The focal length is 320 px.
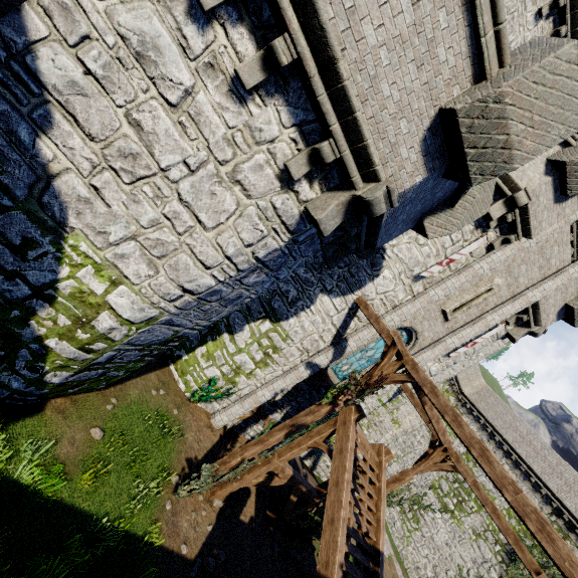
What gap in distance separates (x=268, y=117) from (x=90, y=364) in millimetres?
6062

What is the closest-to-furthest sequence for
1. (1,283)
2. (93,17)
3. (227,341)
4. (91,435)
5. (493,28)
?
(93,17), (493,28), (1,283), (91,435), (227,341)

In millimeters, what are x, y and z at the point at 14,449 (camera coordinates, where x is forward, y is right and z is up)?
(6281, -5265, -3087)

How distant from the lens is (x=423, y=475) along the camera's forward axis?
31.9 m

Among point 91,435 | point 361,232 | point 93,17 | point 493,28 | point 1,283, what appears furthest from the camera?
point 91,435

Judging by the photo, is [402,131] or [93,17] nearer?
[93,17]

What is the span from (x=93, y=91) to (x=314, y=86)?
309cm

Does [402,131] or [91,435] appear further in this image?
[91,435]

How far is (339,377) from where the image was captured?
47.0ft

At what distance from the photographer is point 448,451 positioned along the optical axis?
12.2 m

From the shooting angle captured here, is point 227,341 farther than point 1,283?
Yes

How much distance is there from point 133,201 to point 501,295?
14.5 metres

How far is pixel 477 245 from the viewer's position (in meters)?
11.9

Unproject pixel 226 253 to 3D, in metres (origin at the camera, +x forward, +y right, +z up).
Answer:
(6.02, -1.16, 0.66)

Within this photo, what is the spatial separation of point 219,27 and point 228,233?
298cm

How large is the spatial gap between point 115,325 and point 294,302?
7084mm

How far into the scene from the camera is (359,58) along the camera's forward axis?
178 inches

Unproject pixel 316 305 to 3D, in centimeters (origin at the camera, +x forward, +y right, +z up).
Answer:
(1223, 104, -61)

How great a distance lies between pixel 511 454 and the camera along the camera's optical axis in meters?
29.7

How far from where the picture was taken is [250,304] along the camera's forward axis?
1268cm

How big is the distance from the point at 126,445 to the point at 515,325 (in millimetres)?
16342

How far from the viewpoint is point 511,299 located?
45.3 feet

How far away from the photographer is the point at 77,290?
5.75m
